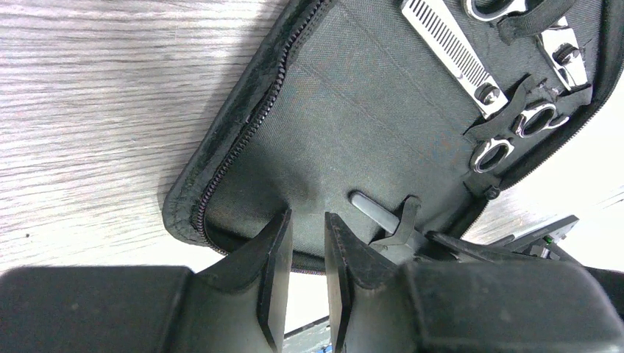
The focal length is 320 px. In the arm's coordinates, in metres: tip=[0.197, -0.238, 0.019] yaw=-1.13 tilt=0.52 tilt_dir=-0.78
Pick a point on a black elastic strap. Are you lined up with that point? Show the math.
Black elastic strap: at (525, 25)
Going straight down, the gripper lands at: (300, 209)
Error right in the picture: about 0.094 m
Error up in the picture: about 0.076 m
Picture right, in the arm's axes = (cos(yaw), sin(yaw)) = (cos(-1.13), sin(-1.13)) = (0.427, -0.904)
Picture up, in the arm's axes = (-sin(yaw), cos(yaw)) = (0.904, 0.427)
Move = error right * picture right + error up * picture up = 0.094 * (0.427, -0.904) + 0.076 * (0.904, 0.427) = (0.109, -0.053) m
Goal = tip + move = (0.197, -0.238) + (0.109, -0.053) = (0.306, -0.291) m
Length of the move = sqrt(0.109^2 + (-0.053)^2) = 0.121 m
Lined up (within 0.02 m)? 0.121 >= 0.02, so no
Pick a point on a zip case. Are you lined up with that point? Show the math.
Zip case: at (365, 112)
Going straight down, the gripper lands at: (300, 209)
Error right in the picture: about 0.030 m
Error up in the picture: about 0.045 m
Picture right, in the arm's axes = (cos(yaw), sin(yaw)) = (cos(-1.13), sin(-1.13)) = (0.427, -0.904)
Picture up, in the arm's axes = (-sin(yaw), cos(yaw)) = (0.904, 0.427)
Move = error right * picture right + error up * picture up = 0.030 * (0.427, -0.904) + 0.045 * (0.904, 0.427) = (0.053, -0.008) m
Goal = tip + move = (0.197, -0.238) + (0.053, -0.008) = (0.250, -0.246) m
Length of the move = sqrt(0.053^2 + (-0.008)^2) = 0.054 m
Lined up (within 0.02 m)? 0.054 >= 0.02, so no
